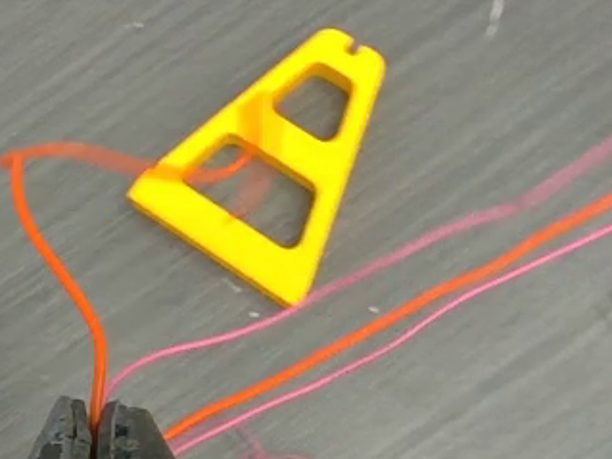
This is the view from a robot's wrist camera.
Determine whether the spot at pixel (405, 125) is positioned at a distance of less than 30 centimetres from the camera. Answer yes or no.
no

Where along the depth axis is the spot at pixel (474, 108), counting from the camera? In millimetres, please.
436 millimetres

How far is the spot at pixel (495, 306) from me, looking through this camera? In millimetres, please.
411 millimetres

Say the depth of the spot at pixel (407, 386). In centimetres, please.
39.7 centimetres

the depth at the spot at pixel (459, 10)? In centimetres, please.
44.9 centimetres

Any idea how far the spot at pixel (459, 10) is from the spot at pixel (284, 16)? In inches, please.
3.4 inches

